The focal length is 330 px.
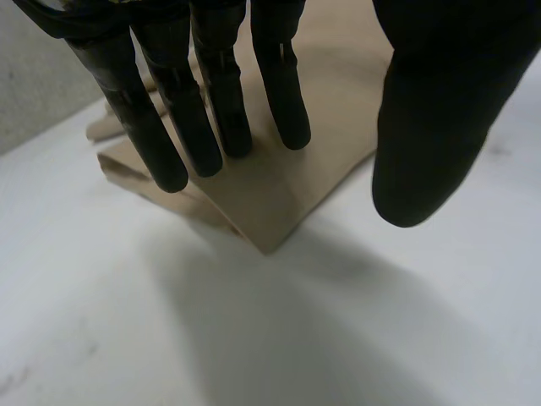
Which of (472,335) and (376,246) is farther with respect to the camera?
(376,246)

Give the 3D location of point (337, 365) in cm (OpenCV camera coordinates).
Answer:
(2.5, 6.1, 12.5)

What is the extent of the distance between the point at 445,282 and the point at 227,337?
9.6 centimetres

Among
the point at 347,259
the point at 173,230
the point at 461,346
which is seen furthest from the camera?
the point at 173,230

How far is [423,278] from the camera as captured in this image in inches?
5.55

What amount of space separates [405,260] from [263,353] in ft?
0.244

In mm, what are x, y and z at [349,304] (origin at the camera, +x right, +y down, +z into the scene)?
(33, 42, 141)

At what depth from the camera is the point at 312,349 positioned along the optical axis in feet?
0.431

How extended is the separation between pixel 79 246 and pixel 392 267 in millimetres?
212

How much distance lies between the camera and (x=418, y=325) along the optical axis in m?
0.128

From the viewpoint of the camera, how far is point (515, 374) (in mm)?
110

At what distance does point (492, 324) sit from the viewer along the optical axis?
123 mm

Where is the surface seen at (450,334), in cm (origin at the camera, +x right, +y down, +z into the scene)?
(6.7, 4.8, 12.3)

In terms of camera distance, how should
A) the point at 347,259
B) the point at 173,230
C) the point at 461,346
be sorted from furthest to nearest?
1. the point at 173,230
2. the point at 347,259
3. the point at 461,346

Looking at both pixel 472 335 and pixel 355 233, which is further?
pixel 355 233

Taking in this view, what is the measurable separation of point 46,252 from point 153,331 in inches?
5.70

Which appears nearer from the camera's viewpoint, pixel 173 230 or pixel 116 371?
pixel 116 371

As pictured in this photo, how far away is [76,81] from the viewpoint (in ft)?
2.027

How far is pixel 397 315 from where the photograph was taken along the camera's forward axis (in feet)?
0.435

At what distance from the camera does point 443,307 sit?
0.131 meters

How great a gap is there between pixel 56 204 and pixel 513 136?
1.233ft

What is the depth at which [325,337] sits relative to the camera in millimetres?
134

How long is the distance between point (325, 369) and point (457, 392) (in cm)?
4.5
